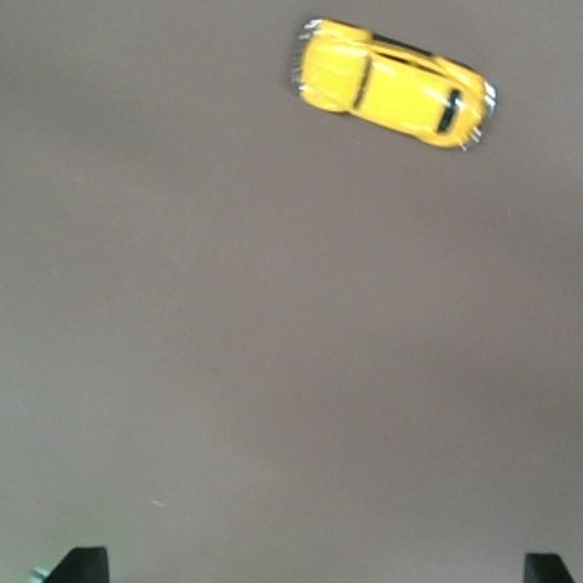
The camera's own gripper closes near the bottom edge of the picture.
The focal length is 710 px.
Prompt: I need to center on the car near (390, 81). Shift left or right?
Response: right

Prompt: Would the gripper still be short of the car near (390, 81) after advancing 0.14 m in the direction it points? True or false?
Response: true

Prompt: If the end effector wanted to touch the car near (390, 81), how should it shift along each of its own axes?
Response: right by 0.025 m, up by 0.157 m, forward by 0.232 m

